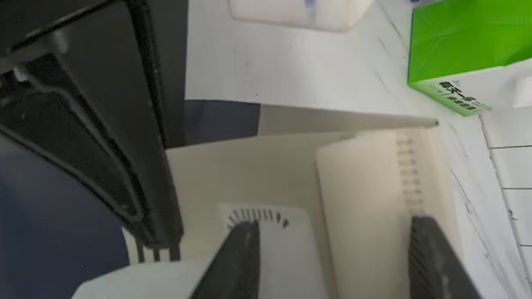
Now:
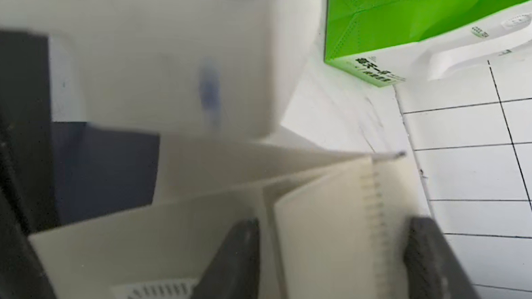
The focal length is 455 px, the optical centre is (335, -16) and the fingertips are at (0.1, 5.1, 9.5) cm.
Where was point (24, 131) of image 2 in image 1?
[170, 69]
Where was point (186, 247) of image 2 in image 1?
[276, 181]
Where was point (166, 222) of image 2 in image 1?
[263, 155]
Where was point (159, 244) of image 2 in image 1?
[256, 174]
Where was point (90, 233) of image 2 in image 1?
[208, 154]
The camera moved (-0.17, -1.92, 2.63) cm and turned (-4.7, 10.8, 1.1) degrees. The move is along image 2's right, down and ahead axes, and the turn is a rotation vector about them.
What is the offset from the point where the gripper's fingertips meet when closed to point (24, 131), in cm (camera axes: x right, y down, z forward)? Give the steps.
Same point in image 1: (170, 69)
Lens distortion: small
With the camera's turn undone = (170, 69) rotated by (4.7, -10.8, -1.1) degrees = (69, 41)
Parallax in y = 41 - 131 = -90 px
Pixels from centre = 41 - (-16) = 57 px
Depth = (focal length × move down - pixels from centre × move ahead) / parallax = (455 × (-1.92) - 57 × 2.63) / (-90) = (-873.6 - 149.91) / (-90) = -1023.51 / (-90) = 11.4 cm
Right of the camera ≈ -7.8 cm
Down from the camera ≈ 3.4 cm
Offset = (right, down, depth) - fingertips = (-7.8, 3.4, 11.4) - (0.1, 5.1, 9.5) = (-7.9, -1.7, 1.9) cm
Between the fingers? no
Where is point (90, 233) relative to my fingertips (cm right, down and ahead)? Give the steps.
Same point in image 1: (208, 154)
Lens distortion: small
With the camera's turn undone = (208, 154) rotated by (4.7, -10.8, -1.1) degrees = (118, 127)
Parallax in y = 127 - 233 = -106 px
Pixels from centre = 127 - (-16) = 143 px
Depth = (focal length × move down - pixels from centre × move ahead) / parallax = (455 × (-1.92) - 143 × 2.63) / (-106) = (-873.6 - 376.09) / (-106) = -1249.69 / (-106) = 11.8 cm
Right of the camera ≈ -6.3 cm
Down from the camera ≈ 6.0 cm
Offset = (right, down, depth) - fingertips = (-6.3, 6.0, 11.8) - (0.1, 5.1, 9.5) = (-6.4, 0.9, 2.3) cm
Between the fingers? no
